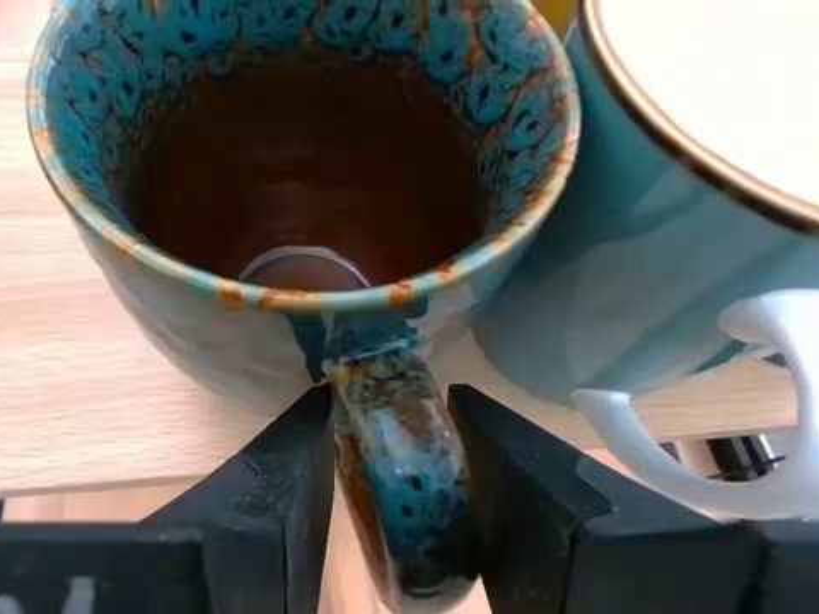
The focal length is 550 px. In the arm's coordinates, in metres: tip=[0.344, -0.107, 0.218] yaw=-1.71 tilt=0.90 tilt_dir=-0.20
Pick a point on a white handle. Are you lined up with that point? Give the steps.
White handle: at (797, 321)
Spot straight below the gripper: (397, 403)
Offset right in the image ≈ 0.068 m
Offset up in the image ≈ 0.009 m
Image right, in the arm's axes = (cos(yaw), sin(yaw)) = (cos(-1.71), sin(-1.71)) = (-0.139, -0.990)
Image up, in the arm's axes = (-sin(yaw), cos(yaw)) = (0.990, -0.139)
Move = offset right · image right + offset up · image up = 0.068 · (-0.139, -0.990) + 0.009 · (0.990, -0.139) = (-0.001, -0.069) m
New position = tip + move = (0.344, -0.107) + (-0.001, -0.069) = (0.343, -0.176) m
Length of the move = √((-0.001)² + (-0.069)²) = 0.069 m
Lined up (within 0.02 m)? 0.069 ≥ 0.02, so no
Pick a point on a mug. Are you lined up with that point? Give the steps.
Mug: at (691, 270)
Spot straight below the gripper: (397, 403)
Offset right in the image ≈ 0.054 m
Offset up in the image ≈ 0.020 m
Image right, in the arm's axes = (cos(yaw), sin(yaw)) = (cos(-1.71), sin(-1.71)) = (-0.139, -0.990)
Image up, in the arm's axes = (-sin(yaw), cos(yaw)) = (0.990, -0.139)
Move = offset right · image right + offset up · image up = 0.054 · (-0.139, -0.990) + 0.020 · (0.990, -0.139) = (0.012, -0.056) m
New position = tip + move = (0.344, -0.107) + (0.012, -0.056) = (0.356, -0.163) m
Length of the move = √(0.012² + (-0.056)²) = 0.057 m
Lined up (within 0.02 m)? 0.057 ≥ 0.02, so no
